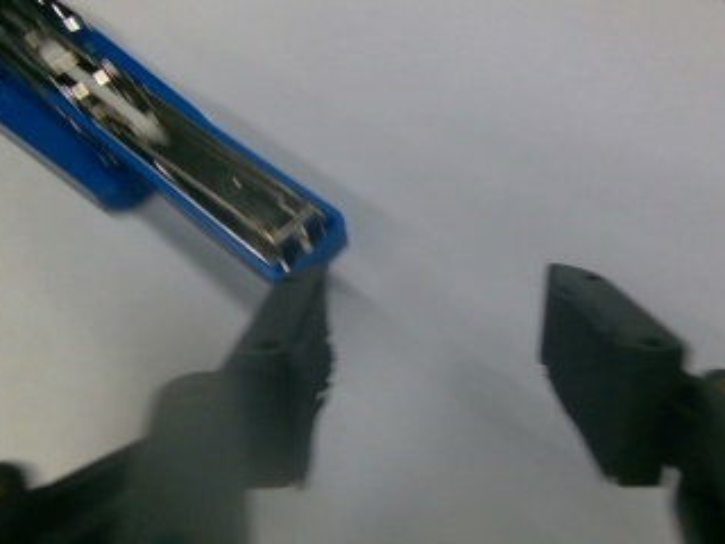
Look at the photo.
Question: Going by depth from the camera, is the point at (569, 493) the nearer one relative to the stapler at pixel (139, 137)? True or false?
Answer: true

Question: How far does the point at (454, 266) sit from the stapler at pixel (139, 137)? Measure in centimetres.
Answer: Roughly 10.2 cm.

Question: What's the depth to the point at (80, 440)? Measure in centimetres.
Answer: Depth: 14.0 cm.

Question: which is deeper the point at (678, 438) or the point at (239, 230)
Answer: The more distant is the point at (239, 230).

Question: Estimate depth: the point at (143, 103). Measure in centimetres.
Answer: About 15.5 cm.

